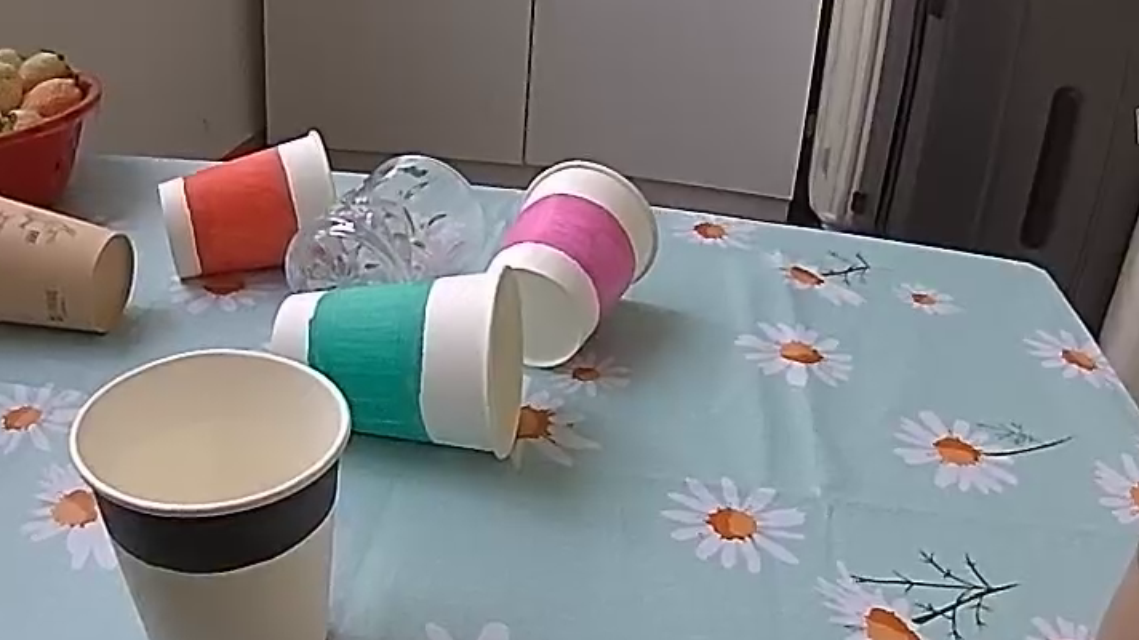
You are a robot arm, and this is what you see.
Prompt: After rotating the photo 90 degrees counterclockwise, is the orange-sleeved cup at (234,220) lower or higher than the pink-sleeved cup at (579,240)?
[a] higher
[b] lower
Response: [b]

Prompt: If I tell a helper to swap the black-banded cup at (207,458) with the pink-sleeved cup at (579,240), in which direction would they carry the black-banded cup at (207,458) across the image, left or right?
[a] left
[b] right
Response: [b]

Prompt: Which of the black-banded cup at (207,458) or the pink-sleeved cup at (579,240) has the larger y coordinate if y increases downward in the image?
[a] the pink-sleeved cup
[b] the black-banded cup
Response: [b]

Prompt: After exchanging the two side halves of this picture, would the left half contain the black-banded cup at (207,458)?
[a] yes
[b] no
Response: [b]

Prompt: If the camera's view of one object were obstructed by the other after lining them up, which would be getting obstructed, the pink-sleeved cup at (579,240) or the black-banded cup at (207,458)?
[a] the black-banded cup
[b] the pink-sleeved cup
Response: [b]

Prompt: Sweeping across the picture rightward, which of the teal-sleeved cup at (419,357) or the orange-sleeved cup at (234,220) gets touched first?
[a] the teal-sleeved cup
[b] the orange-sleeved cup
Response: [b]

